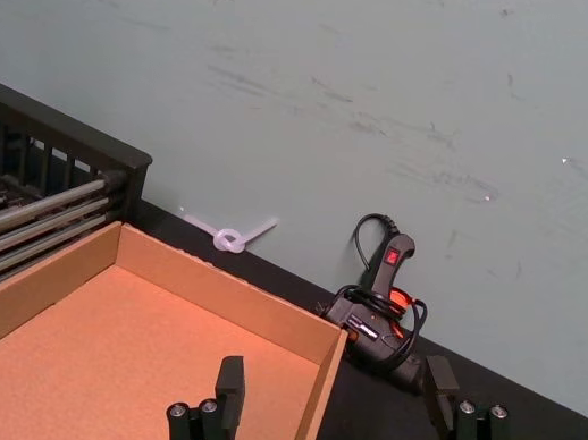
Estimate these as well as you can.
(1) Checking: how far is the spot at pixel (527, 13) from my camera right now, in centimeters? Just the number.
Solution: 30.9
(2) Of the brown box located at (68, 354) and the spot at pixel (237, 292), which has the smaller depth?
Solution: brown box located at (68, 354)
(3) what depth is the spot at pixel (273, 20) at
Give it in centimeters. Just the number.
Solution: 37.6
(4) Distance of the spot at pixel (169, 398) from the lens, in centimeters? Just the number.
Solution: 27.7
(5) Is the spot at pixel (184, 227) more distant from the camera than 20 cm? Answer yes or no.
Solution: Yes.
